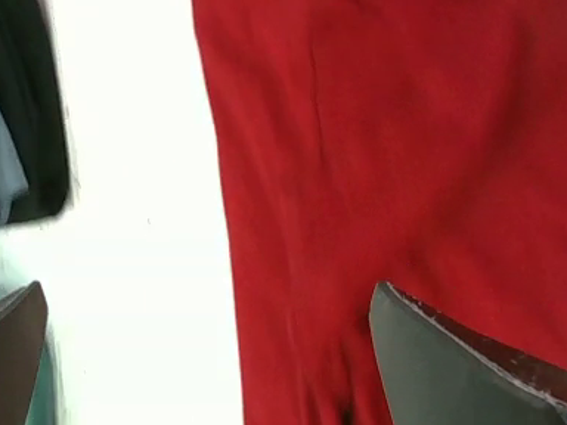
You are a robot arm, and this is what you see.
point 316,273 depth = 336 mm
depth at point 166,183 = 420 mm
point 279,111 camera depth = 335 mm
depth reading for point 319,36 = 317 mm
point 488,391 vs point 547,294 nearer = Point 488,391
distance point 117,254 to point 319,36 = 258 mm
